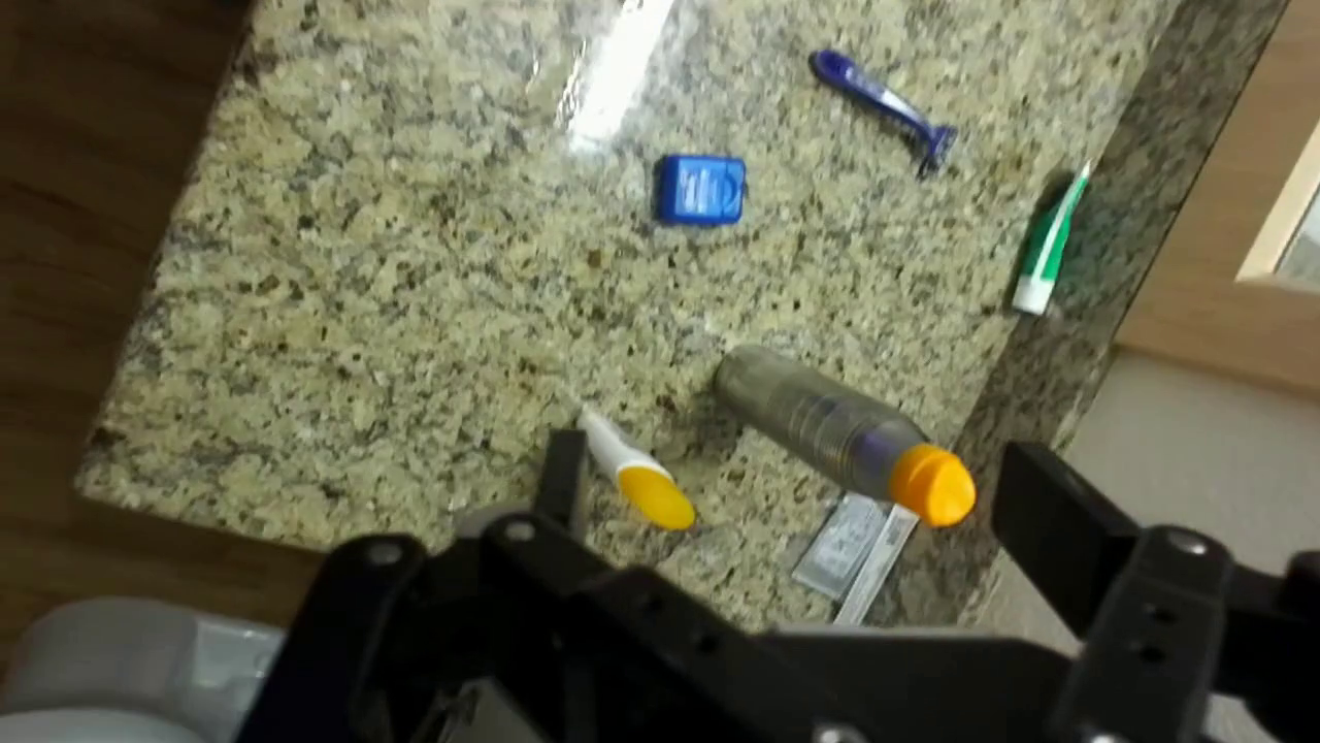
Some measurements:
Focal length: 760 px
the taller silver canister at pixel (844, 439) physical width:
2 in
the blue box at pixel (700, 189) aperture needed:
2 in
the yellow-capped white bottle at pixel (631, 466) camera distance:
16 in
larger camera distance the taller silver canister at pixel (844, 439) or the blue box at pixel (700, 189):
the blue box
